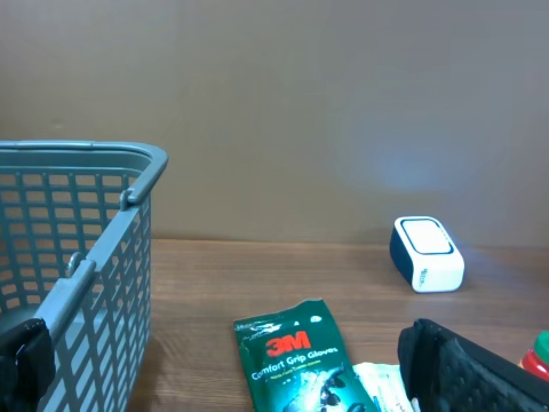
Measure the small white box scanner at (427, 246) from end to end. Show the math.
Actual size ≈ 14.0 cm
Opposite edges: (427, 216), (427, 292)
Apparent size = 292 - 216 = 76 px
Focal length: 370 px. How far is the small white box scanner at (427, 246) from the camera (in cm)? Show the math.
Depth = focal length × actual size / apparent size = 370 × 14.0 / 76 = 68.2 cm
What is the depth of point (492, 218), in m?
0.73
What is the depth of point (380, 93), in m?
0.65
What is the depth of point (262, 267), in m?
0.70
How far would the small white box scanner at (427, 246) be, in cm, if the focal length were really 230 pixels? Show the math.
Depth = focal length × actual size / apparent size = 230 × 14.0 / 76 = 42.4 cm
